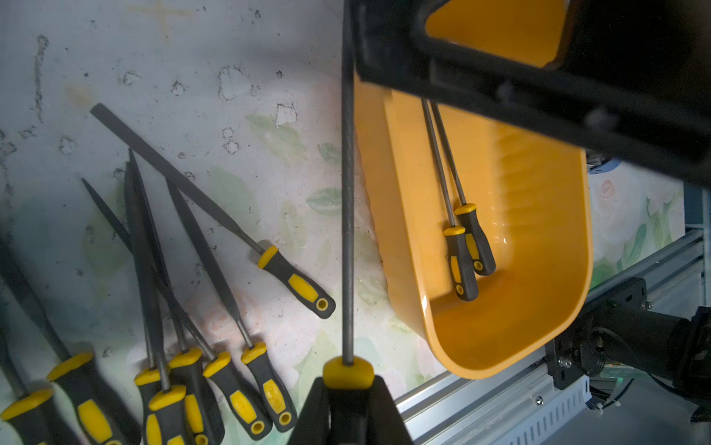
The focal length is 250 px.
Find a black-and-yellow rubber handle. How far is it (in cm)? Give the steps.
Location: (307, 291)
Endpoints: (263, 253), (331, 314)
Size in the image = √((331 − 263)² + (314 − 253)²) = 91 px
Real size ≈ 6.0 cm
Depth = focal length × real size / size in the image = 250 × 6.0 / 91 = 16.5 cm
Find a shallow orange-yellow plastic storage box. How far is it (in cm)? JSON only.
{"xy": [522, 172], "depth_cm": 21.9}
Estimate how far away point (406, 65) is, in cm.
6.5
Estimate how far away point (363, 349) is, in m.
0.200
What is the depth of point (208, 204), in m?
0.155
